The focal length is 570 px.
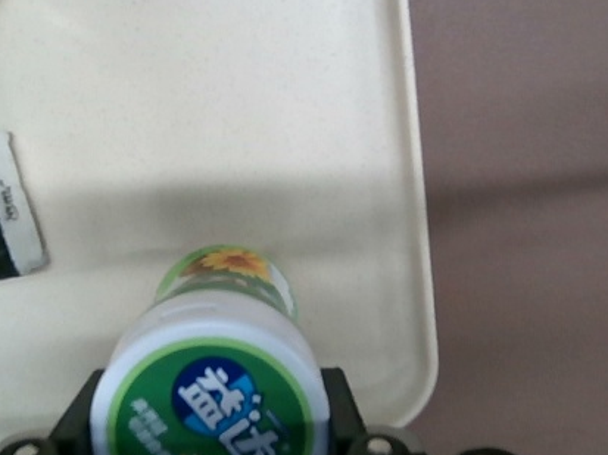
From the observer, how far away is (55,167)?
8.48 inches

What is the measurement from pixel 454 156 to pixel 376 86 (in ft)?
0.133

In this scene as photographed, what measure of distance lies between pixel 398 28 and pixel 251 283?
0.109 metres

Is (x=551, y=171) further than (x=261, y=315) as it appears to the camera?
Yes

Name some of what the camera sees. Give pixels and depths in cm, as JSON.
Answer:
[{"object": "tray", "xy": [224, 62], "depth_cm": 20.6}, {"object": "green gum", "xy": [211, 430], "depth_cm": 12.3}]

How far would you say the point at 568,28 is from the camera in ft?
0.680

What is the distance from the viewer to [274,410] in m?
0.124

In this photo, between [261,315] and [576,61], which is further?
[576,61]

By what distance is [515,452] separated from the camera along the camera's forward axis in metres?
0.252

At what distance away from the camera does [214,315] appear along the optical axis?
0.402 feet

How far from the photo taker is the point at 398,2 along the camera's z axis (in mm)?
201

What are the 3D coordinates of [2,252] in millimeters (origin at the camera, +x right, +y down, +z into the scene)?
(-109, 9, 197)

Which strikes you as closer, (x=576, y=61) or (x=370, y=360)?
(x=576, y=61)

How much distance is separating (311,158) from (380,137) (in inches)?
1.06

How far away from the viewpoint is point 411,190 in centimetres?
21.9

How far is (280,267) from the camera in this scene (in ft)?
0.744

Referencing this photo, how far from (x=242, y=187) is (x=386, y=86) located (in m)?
0.066

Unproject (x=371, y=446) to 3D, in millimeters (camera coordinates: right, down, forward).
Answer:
(12, 40, 108)
